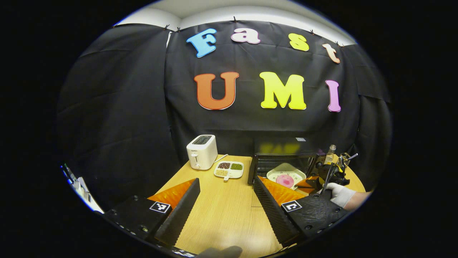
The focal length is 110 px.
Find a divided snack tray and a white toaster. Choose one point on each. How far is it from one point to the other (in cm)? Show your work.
Divided snack tray: at (229, 168), depth ≈ 58.0 cm
White toaster: at (201, 148), depth ≈ 55.0 cm
Offset across the image ≈ 19.5 cm
Depth offset = 58.0 − 55.0 = 3.0 cm
Total distance = √(offset across the image² + depth offset²) = √(19.5² + 3.0²) = 19.7 cm
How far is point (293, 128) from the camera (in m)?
0.718
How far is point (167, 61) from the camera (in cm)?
62.9
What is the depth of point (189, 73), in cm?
70.3
